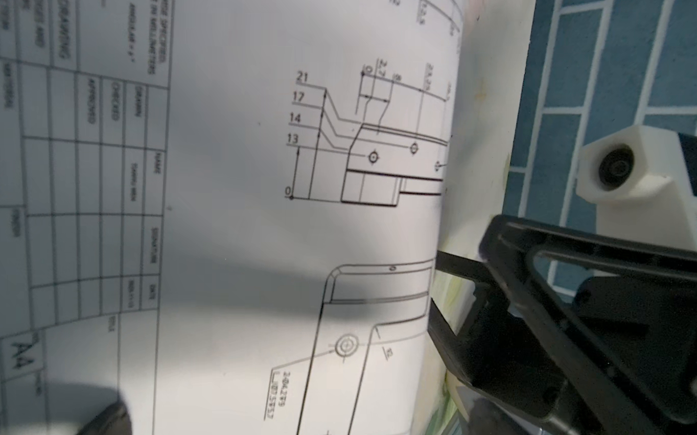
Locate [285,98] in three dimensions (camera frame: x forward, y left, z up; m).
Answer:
(0.095, 0.019, 0.031)

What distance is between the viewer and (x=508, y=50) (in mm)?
308

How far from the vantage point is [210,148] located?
0.286 ft

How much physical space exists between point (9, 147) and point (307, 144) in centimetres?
7.0

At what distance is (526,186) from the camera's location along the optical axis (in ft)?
1.462

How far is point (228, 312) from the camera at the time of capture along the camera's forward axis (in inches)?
3.92

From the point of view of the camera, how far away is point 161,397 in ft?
0.300

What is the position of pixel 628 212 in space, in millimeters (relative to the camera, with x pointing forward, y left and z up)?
(175, -124, 3)

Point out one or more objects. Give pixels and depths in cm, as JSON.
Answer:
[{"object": "drawing sheet", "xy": [244, 95], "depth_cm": 8.9}]

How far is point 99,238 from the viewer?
0.242 feet

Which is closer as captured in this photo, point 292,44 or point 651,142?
point 292,44

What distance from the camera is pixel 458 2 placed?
127 mm

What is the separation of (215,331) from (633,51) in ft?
1.479

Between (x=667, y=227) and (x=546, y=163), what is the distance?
0.287m

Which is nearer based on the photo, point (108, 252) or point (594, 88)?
point (108, 252)

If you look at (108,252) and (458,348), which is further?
(458,348)

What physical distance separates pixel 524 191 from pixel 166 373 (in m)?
0.445

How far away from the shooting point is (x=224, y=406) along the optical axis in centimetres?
10.6
